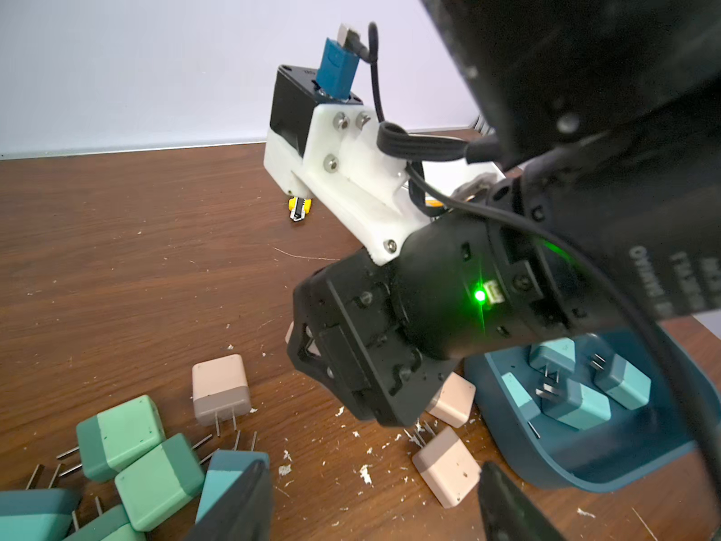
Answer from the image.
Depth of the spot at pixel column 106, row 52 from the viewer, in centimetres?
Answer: Approx. 42 centimetres
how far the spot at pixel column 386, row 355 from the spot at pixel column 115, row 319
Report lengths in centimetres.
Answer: Approx. 31 centimetres
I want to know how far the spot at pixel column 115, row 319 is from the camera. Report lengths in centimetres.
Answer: Approx. 30 centimetres
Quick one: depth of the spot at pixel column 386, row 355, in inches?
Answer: Approx. 5 inches
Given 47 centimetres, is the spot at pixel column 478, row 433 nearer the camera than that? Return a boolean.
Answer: True
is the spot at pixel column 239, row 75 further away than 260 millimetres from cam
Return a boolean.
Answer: True
